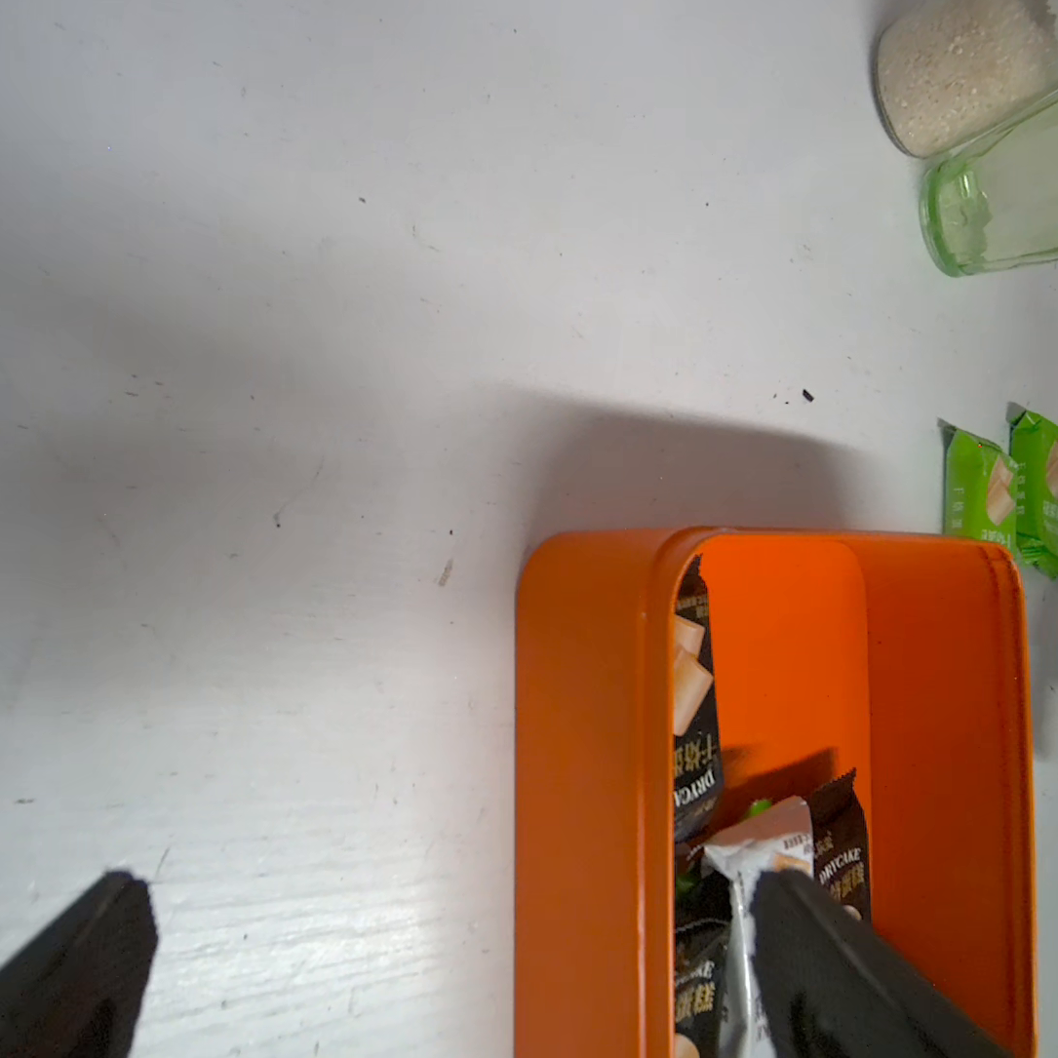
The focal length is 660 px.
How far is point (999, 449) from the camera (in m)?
0.34
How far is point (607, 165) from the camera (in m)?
0.23
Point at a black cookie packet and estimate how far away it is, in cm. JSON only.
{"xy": [691, 652], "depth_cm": 19.5}
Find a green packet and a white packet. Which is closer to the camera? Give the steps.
Green packet: pixel (1042, 442), depth ≈ 35.5 cm
White packet: pixel (756, 847), depth ≈ 20.2 cm
Depths: 20.2 < 35.5
Closer to the camera: white packet
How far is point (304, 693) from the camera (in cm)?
17.1
